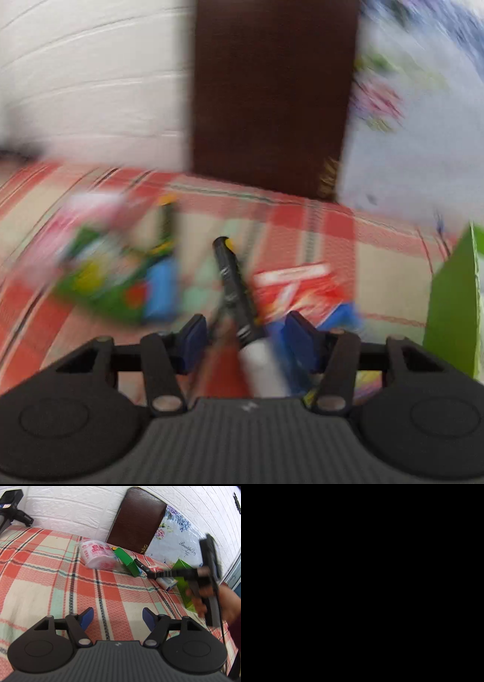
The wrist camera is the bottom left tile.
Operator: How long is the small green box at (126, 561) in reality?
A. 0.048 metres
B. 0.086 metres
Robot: B
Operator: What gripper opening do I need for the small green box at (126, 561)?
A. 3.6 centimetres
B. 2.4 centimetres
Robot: B
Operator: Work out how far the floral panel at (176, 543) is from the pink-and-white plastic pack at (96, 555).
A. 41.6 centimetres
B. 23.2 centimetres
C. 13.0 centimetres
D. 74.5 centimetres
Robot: A
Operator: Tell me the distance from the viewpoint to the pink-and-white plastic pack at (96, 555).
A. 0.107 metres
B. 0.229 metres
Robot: B
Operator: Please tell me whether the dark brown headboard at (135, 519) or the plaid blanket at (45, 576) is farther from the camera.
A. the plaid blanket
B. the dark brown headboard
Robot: B
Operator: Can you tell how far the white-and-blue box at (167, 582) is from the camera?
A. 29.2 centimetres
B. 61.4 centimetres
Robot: A
